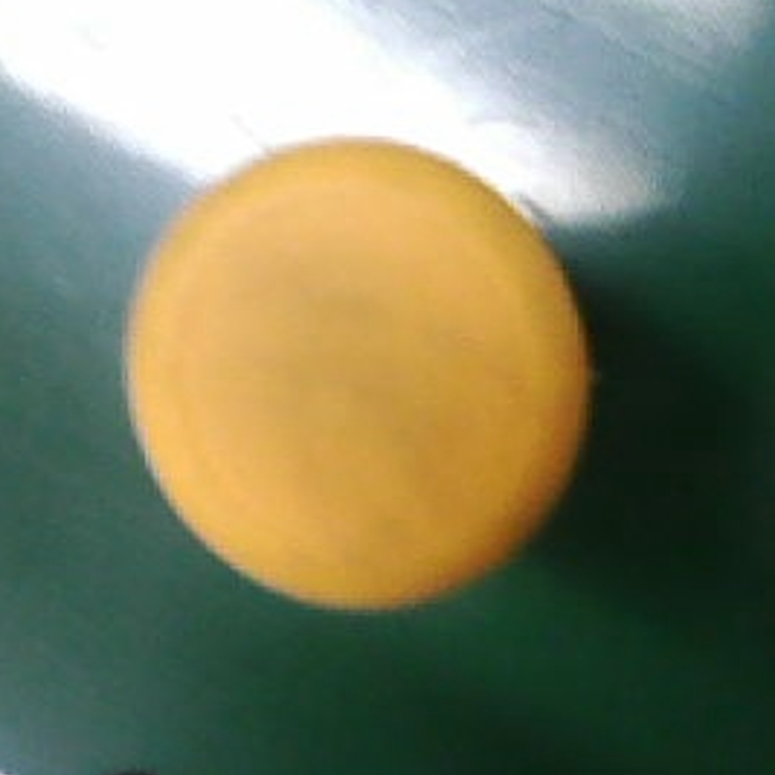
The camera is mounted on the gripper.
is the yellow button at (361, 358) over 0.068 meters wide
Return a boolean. false
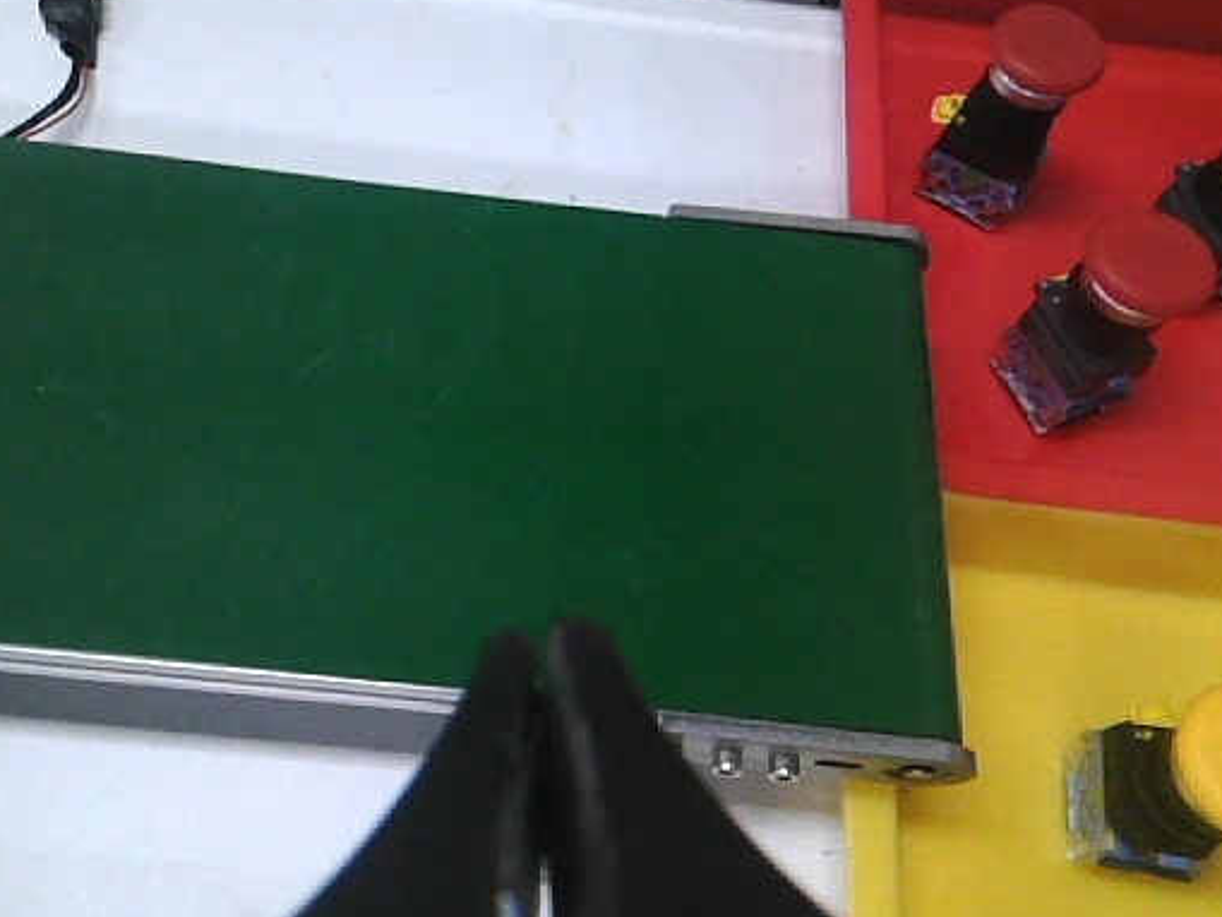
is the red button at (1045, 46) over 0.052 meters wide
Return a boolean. false
